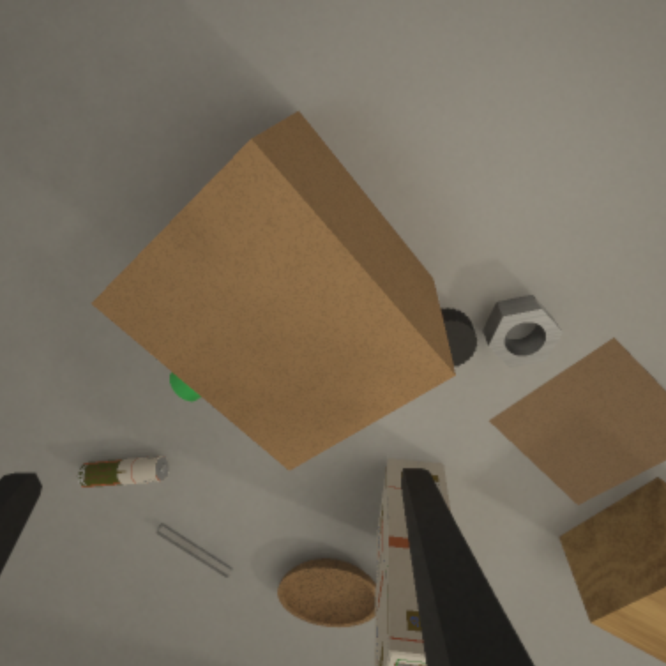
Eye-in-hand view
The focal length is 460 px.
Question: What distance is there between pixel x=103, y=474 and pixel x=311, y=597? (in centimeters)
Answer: 16.9

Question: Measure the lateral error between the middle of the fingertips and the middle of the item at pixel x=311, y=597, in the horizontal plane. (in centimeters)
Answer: 21.9

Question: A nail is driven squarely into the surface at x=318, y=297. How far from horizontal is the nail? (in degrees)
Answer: 90

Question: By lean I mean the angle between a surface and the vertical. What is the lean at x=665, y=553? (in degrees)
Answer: 0

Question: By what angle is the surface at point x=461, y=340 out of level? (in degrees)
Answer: 0

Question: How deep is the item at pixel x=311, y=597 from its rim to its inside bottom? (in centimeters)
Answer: 1.1

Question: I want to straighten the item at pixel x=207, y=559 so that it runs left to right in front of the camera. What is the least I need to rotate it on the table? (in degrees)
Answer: 46

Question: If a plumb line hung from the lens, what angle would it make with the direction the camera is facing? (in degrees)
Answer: 31

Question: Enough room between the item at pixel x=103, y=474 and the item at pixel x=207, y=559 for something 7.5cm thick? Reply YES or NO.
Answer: NO.

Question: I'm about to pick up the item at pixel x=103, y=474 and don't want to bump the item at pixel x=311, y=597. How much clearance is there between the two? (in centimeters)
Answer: 10.3

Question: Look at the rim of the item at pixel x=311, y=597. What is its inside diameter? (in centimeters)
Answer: 6.2

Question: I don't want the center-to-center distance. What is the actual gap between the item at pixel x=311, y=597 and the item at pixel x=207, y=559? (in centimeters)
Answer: 3.4

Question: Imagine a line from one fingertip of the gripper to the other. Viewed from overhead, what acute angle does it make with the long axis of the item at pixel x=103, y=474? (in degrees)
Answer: 12

